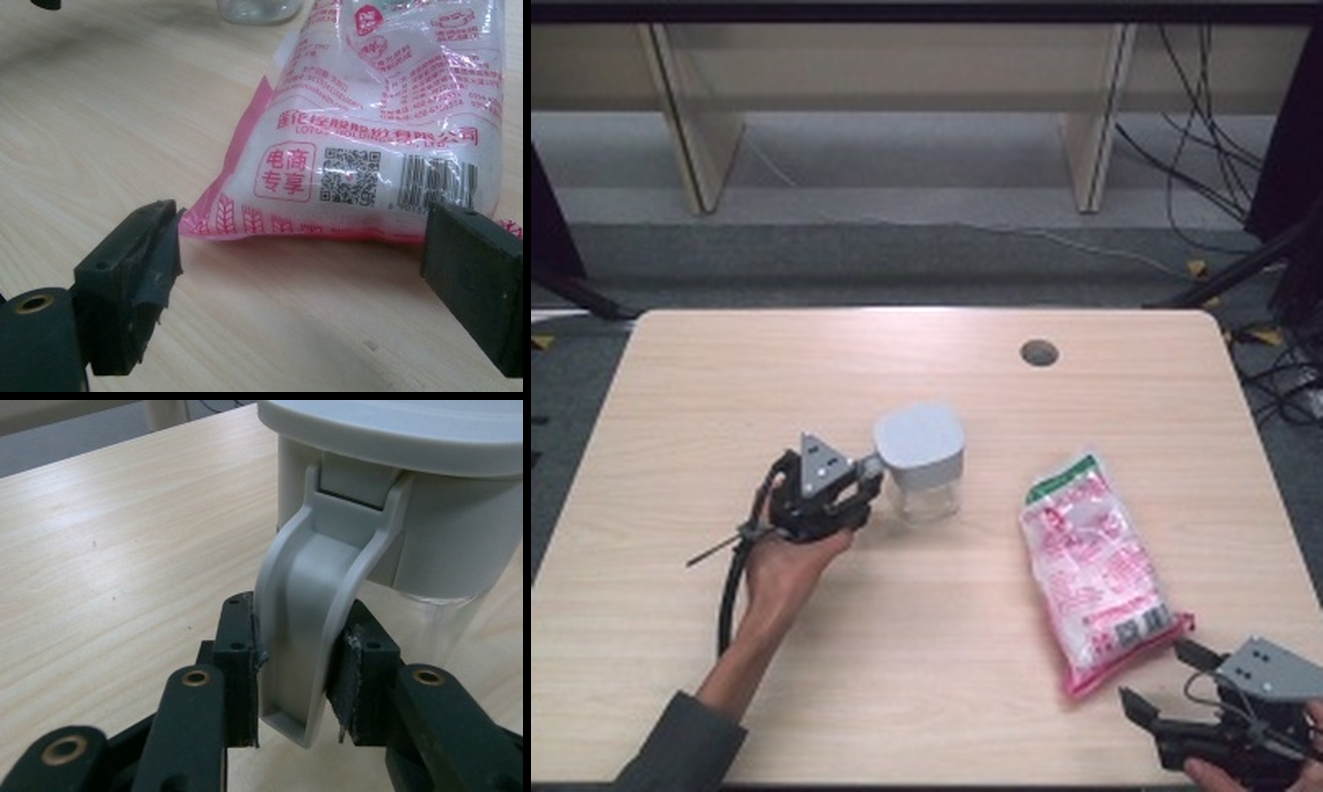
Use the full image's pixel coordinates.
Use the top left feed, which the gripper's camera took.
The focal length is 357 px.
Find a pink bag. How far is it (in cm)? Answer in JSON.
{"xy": [379, 123], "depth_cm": 15.2}
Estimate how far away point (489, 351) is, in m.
0.07
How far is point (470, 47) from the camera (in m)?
0.17
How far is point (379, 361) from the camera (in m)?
0.14
